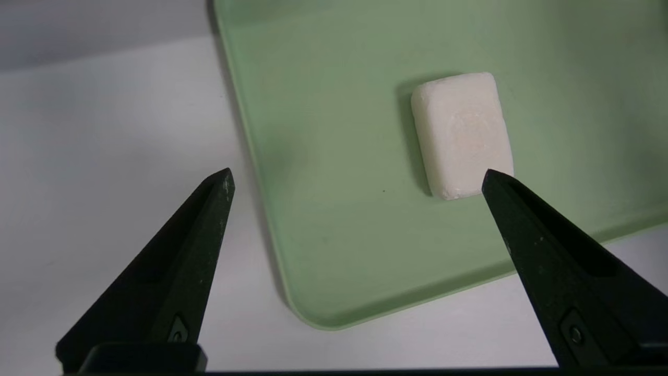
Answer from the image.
Q: Checking: how far is the white soap bar at (462, 135) from my camera right now?
A: 23.6 centimetres
Q: From where this photo was taken, how far away is the point at (586, 286)?
A: 7.2 centimetres
Q: camera to the point at (290, 123) distance pls
A: 24.5 centimetres
Q: does the point at (625, 356) exceed 2.8 centimetres in distance from the camera
Yes or no?
A: yes
Q: Estimate the distance between the camera and the point at (457, 19).
A: 26.6 centimetres
